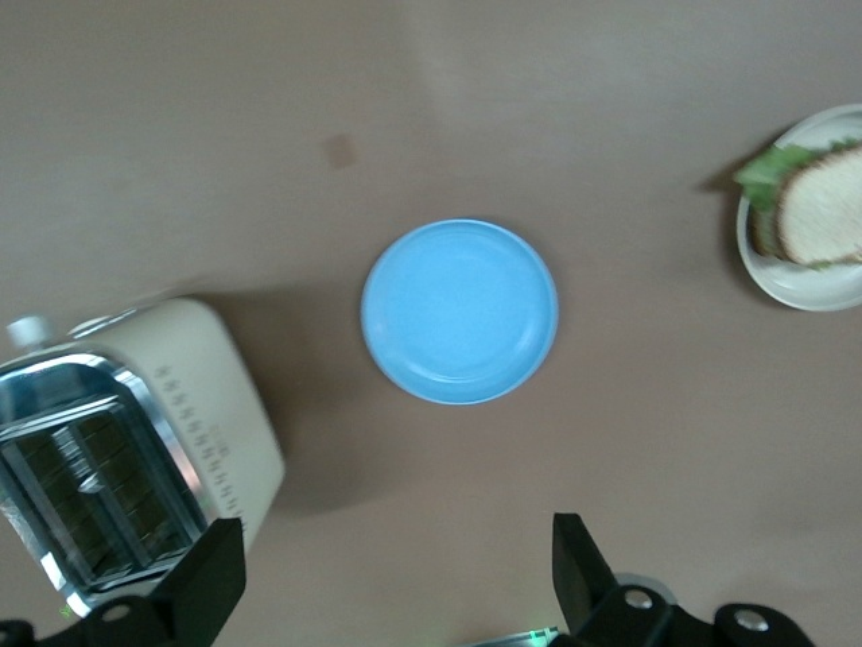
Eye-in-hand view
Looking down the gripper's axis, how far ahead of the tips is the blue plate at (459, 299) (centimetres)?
39.5
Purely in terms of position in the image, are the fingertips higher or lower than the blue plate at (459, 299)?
lower
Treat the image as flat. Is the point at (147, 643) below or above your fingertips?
below
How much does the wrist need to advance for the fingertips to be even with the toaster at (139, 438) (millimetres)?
238
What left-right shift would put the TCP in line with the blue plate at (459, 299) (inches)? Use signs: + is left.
-1.4
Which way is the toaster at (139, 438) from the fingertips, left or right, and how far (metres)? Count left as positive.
+0.222
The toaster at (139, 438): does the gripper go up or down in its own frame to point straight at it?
down
